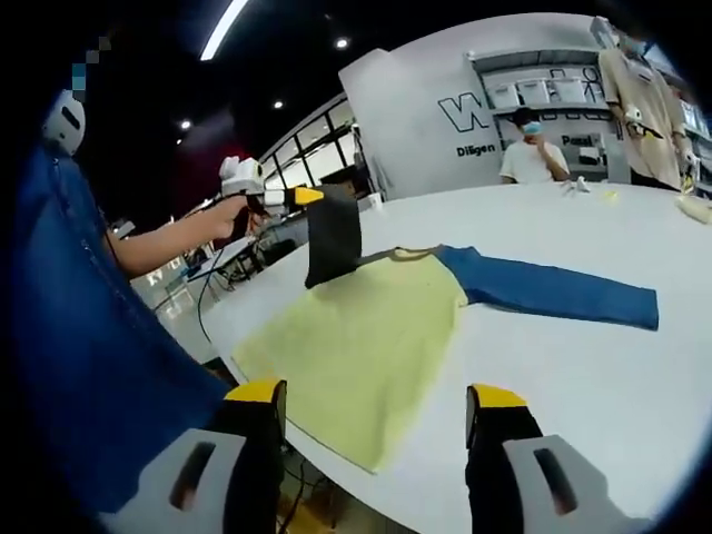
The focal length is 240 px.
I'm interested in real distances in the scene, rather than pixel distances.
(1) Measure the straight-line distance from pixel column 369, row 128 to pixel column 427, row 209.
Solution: roughly 8 ft
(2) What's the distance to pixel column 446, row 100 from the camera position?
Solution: roughly 7 ft
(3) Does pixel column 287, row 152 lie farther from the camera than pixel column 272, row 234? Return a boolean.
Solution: true
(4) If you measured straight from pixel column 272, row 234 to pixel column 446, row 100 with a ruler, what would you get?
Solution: roughly 10 ft
